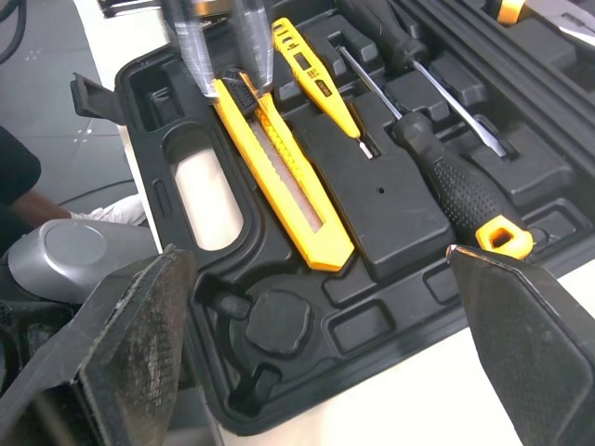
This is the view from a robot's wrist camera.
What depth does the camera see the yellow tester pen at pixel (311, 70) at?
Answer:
about 211 mm
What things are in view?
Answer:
Utility knife, tester pen, screwdrivers, tool case, gripper jaws
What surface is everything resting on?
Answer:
A white tabletop
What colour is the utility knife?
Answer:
Yellow
